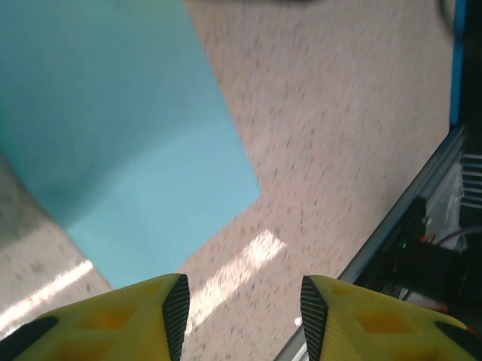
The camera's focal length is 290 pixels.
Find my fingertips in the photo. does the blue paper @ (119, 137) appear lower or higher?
Higher.
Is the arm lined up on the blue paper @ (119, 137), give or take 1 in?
No.
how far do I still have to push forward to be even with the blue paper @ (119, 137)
About 2.0 in.
